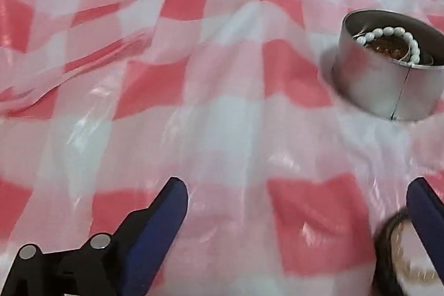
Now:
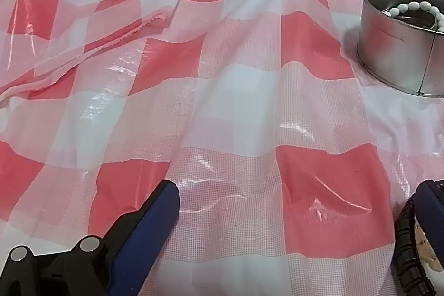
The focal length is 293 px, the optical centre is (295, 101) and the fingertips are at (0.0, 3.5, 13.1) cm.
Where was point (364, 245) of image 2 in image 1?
[349, 264]
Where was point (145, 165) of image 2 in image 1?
[138, 194]
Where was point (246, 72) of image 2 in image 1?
[231, 103]
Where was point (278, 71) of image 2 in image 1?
[262, 102]
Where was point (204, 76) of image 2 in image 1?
[189, 104]
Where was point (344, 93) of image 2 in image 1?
[323, 123]
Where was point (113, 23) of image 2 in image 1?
[93, 42]
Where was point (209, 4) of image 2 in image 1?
[188, 23]
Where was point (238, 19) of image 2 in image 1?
[219, 44]
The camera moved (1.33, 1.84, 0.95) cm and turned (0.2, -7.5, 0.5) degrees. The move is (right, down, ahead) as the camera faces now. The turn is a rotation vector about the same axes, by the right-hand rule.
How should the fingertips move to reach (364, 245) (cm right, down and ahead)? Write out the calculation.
In image 1: (349, 264)
Lens distortion: significant, but it mostly cancels in the depth
Without the rotation = (349, 264) rotated by (-0.2, 7.5, -0.5) degrees = (392, 270)
Shift in x = 392 - 364 = 28 px
Pixels from centre = 392 - 295 = 97 px
Depth = (focal length * move right - pixels from centre * move ahead) / shift = (293 * 1.33 - 97 * 0.95) / 28 = (389.69 - 92.15) / 28 = 297.54 / 28 = 10.6 cm
Right of the camera ~ 2.8 cm
Down from the camera ~ 5.8 cm
From the fingertips = (right, down, depth) - fingertips = (2.8, 5.8, 10.6) - (0.0, 3.5, 13.1) = (2.8, 2.3, -2.5) cm
If I closed now, would that point be between the fingertips? maybe
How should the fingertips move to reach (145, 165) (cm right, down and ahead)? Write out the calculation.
In image 1: (138, 194)
Lens distortion: too large to triangulate
Depth by eye ~ 13.8 cm
Right of the camera ~ -7.9 cm
Down from the camera ~ 3.4 cm
From the fingertips = (right, down, depth) - fingertips = (-7.9, 3.4, 13.8) - (0.0, 3.5, 13.1) = (-7.9, -0.1, 0.7) cm
If I closed now, would that point be between the fingertips? no
